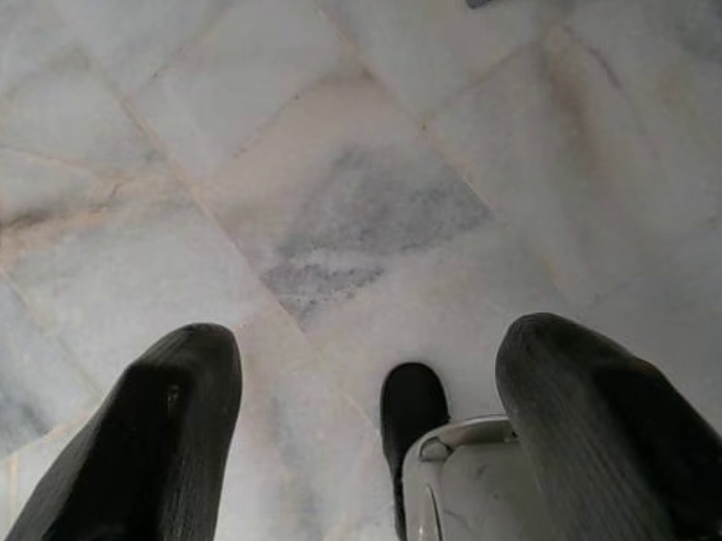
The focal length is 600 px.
- farther from camera: the spot at (153,404) than the spot at (232,271)? (Y/N)
= N
- Can you tell how far the spot at (442,271) is from the camera? Report lengths in cm.
= 68.2
- Estimate the camera's range to the spot at (158,218). Report lengths in cm.
= 70.5
- For this image, determine the depth of the spot at (426,245). Report lengths in cm.
= 68.8
